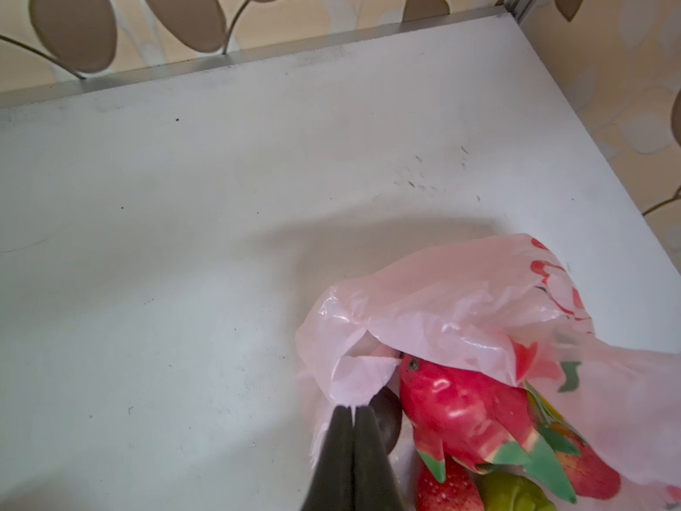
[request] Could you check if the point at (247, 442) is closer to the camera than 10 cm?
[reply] no
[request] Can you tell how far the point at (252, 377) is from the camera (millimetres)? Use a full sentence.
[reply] The point at (252, 377) appears at a camera distance of 276 mm.
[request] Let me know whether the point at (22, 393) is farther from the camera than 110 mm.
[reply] yes
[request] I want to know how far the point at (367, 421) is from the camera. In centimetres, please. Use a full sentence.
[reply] In this image, the depth of the point at (367, 421) is roughly 8.3 cm.
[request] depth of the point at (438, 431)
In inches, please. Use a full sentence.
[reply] Measured from the camera, the point at (438, 431) is 8.4 in away.
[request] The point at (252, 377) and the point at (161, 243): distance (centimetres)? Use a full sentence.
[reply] Measured point to point, the point at (252, 377) and the point at (161, 243) are 15.3 cm apart.
